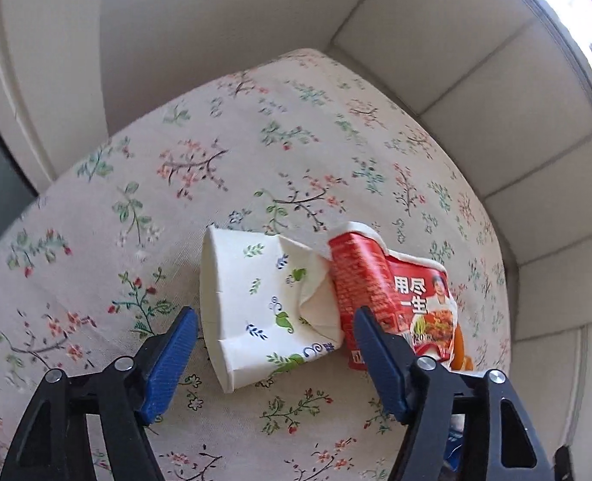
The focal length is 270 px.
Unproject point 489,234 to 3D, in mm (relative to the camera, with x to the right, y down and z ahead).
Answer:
(330, -11, 363)

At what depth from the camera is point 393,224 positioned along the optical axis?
24.1 centimetres

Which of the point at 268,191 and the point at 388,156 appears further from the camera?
the point at 388,156

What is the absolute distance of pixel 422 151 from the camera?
0.31m

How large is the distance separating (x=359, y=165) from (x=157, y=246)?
0.19m

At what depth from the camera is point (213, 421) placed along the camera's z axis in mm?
129

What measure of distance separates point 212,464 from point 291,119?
0.928 ft

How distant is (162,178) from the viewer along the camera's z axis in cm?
16.4

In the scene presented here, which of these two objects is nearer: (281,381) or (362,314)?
(362,314)

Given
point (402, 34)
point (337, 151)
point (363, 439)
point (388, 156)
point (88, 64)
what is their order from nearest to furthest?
point (88, 64) < point (363, 439) < point (337, 151) < point (388, 156) < point (402, 34)

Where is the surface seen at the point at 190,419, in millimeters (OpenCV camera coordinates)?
(-61, 108, 123)

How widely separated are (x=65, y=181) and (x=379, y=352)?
0.692 feet

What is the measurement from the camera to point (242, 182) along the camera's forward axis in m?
0.19

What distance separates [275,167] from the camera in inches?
8.13

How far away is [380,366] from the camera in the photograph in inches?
3.17

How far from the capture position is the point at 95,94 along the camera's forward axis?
12.0cm

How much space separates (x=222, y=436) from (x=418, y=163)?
334 millimetres

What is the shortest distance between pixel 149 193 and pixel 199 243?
0.05m

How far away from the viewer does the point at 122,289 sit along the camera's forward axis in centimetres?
13.1

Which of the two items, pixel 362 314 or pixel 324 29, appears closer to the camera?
pixel 362 314

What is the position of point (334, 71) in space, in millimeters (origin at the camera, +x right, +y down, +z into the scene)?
(55, -228, 303)

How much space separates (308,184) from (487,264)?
1.043ft

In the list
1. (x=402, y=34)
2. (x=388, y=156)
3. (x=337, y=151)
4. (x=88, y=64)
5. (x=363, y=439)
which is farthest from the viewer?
(x=402, y=34)
